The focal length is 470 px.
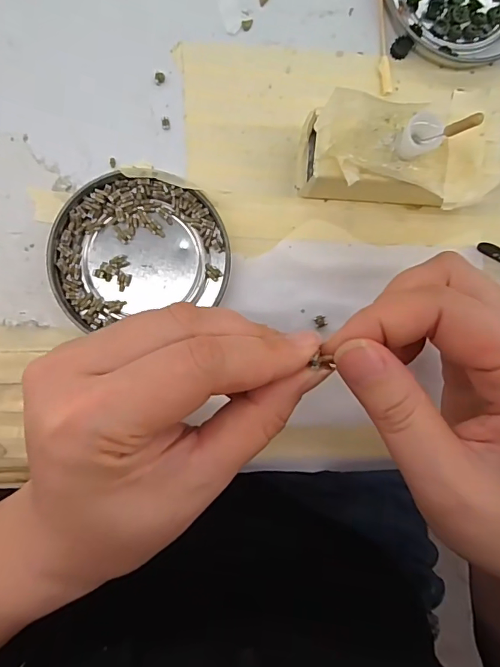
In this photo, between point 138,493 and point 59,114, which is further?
point 59,114

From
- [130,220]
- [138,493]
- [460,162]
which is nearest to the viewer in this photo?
[138,493]

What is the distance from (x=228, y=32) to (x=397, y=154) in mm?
104

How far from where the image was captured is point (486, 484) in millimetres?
147

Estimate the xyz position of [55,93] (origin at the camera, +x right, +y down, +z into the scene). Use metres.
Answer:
(-0.091, -0.113, 0.215)

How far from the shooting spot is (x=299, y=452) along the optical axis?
0.23 metres

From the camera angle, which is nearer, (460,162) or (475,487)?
(475,487)

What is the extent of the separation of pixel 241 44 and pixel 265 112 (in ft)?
0.11

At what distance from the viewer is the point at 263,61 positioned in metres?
0.22

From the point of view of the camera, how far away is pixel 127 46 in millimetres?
216

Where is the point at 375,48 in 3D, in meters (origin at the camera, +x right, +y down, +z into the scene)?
(0.061, -0.137, 0.219)

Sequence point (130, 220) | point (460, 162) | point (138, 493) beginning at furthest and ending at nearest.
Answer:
point (130, 220) → point (460, 162) → point (138, 493)

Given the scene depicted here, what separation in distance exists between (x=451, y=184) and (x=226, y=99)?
0.11 m

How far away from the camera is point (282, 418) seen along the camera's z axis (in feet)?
0.52

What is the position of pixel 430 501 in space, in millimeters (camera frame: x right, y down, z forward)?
(58, 54, 153)

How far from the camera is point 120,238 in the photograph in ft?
0.71

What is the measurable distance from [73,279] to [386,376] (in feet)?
0.48

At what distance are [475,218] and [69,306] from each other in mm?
197

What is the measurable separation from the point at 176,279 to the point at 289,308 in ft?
0.18

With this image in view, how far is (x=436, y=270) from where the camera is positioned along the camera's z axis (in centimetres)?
16.5

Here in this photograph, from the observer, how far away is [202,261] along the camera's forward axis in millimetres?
218

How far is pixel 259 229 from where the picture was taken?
0.720ft

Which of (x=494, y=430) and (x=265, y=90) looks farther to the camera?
(x=265, y=90)
